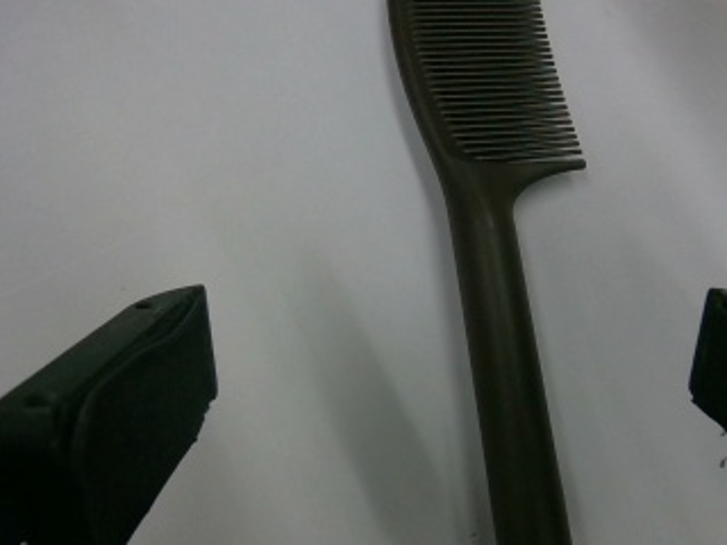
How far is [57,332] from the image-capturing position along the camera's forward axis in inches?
6.00

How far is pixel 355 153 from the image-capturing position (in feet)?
0.514

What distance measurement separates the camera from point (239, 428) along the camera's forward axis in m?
0.144

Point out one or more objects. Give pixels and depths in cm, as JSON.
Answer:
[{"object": "comb", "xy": [498, 282], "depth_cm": 13.1}]

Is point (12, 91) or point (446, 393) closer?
point (446, 393)

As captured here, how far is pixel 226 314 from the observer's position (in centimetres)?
15.0

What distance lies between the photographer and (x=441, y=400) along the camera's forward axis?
5.57 inches

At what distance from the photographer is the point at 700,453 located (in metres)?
0.134

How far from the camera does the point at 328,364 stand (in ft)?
0.477

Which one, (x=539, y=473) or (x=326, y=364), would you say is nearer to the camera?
(x=539, y=473)

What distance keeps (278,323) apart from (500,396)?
67 millimetres

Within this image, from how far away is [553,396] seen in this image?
0.457ft

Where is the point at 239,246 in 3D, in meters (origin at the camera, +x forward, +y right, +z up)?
(0.154, -0.037, 0.008)

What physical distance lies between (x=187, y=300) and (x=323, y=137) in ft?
0.296

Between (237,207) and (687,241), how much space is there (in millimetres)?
140

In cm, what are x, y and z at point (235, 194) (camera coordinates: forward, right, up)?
(15.7, -3.9, 2.4)

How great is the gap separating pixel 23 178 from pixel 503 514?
0.172 metres

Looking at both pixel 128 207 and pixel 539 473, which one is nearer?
pixel 539 473
